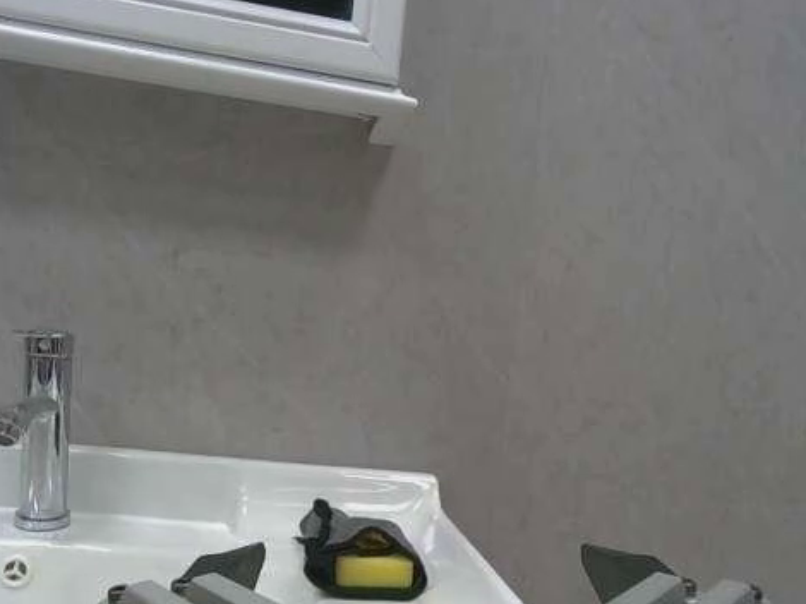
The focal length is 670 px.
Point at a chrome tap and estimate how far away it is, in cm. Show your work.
Position in the image: (42, 429)
Edges: (26, 529), (29, 332)
Apparent span = √((29 − 26)² + (529 − 332)²) = 197 px
Real span ≈ 19.1 cm
Depth = focal length × real span ÷ apparent span = 670 × 19.1 ÷ 197 = 65.0 cm
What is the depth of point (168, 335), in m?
0.72
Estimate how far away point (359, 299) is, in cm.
74.7
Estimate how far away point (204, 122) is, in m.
0.70
